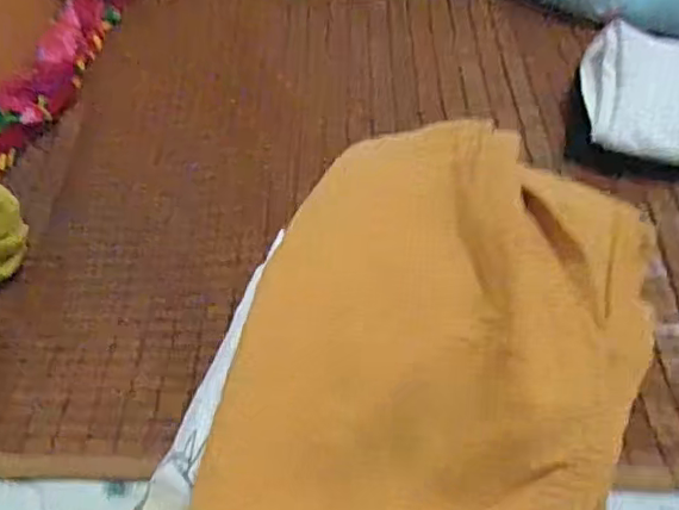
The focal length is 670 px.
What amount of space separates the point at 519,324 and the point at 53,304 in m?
0.512

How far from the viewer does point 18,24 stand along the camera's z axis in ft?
3.240

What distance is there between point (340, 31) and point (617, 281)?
728 mm

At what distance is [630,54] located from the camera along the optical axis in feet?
2.680

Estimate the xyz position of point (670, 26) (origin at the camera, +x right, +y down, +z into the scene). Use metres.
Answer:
(0.411, -0.275, 0.948)

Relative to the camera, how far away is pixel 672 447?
1.782 feet

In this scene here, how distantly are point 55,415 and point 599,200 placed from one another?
0.463 meters

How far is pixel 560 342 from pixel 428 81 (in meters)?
0.670

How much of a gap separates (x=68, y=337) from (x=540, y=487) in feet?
1.605

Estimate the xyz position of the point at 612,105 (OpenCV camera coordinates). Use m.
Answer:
(0.288, -0.150, 0.783)

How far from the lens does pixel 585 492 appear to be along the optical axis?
0.897 ft

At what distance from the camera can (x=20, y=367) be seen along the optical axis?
23.20 inches

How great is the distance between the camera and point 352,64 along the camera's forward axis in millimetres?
927

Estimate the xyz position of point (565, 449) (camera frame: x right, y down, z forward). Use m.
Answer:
(0.092, 0.082, 0.275)

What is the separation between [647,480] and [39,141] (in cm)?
74.7

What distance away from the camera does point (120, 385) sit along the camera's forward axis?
1.916 ft

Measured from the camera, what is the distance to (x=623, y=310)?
1.051ft

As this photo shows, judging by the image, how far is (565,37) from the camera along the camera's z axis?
99.1 cm
